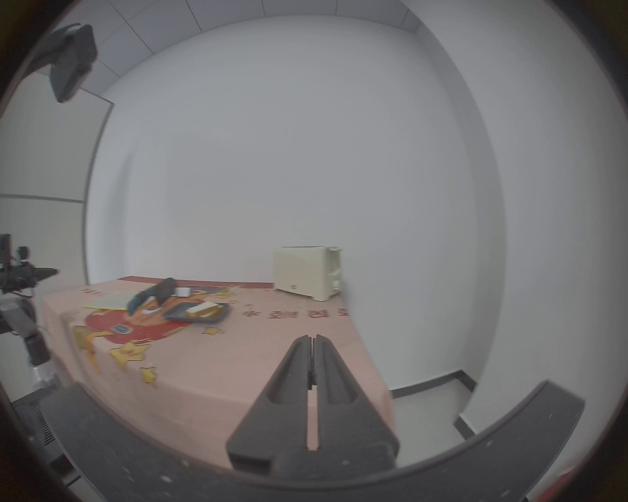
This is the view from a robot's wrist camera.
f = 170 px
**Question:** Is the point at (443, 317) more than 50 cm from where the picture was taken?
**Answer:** Yep

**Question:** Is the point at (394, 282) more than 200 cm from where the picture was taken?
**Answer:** Nope

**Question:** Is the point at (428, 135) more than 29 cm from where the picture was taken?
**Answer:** Yep

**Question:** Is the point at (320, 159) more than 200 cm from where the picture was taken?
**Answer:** Nope

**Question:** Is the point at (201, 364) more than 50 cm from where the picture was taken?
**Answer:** Nope

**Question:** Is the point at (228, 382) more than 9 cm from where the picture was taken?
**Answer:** Yep

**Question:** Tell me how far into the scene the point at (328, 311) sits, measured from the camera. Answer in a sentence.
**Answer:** I'd say 41.7 cm.

